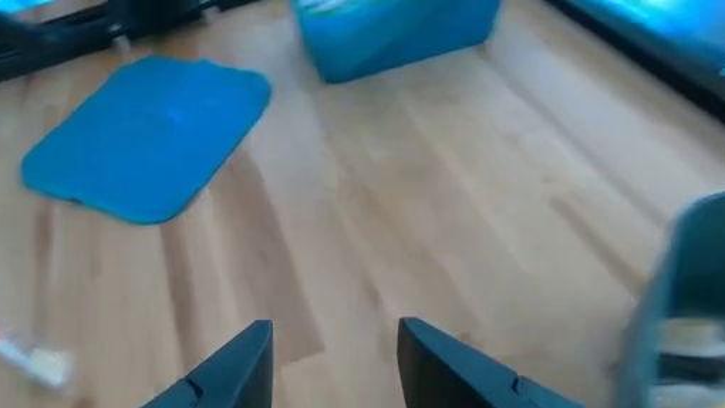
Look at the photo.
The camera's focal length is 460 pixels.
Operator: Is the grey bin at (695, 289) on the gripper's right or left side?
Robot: Right
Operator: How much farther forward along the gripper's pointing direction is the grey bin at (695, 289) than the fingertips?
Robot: 11.8 centimetres
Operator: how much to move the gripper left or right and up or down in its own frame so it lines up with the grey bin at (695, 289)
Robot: Right 19.2 centimetres; down 4.3 centimetres
